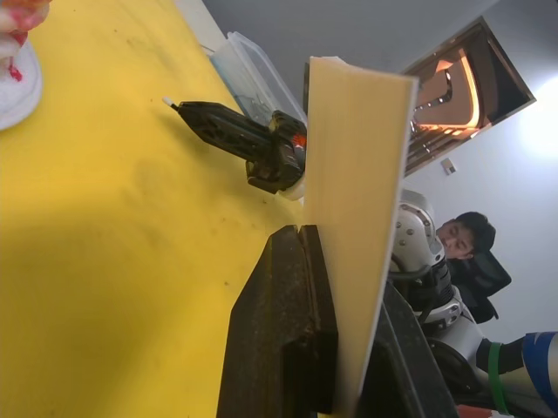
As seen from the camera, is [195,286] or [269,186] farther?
[269,186]

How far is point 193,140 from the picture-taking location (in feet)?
0.940

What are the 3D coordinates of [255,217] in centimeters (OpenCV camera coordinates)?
(-2.1, 0.7, 30.4)

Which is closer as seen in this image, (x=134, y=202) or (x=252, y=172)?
(x=134, y=202)

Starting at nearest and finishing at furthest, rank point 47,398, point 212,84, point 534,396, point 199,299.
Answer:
point 47,398 → point 199,299 → point 534,396 → point 212,84

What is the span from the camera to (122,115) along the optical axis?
0.225 metres

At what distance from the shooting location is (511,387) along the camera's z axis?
0.906 feet

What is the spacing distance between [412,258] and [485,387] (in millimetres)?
124

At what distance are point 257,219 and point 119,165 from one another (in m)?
0.135

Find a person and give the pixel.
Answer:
(462, 239)

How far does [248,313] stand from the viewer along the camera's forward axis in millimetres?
64

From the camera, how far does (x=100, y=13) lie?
0.276 meters

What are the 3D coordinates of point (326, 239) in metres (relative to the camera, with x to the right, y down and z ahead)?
(0.010, 0.006, 0.070)

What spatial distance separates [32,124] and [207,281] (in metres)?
0.120

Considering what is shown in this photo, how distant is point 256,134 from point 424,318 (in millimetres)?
227

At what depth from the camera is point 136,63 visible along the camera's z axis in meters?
0.279

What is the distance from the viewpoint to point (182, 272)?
0.625 ft

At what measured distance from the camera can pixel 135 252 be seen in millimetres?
171
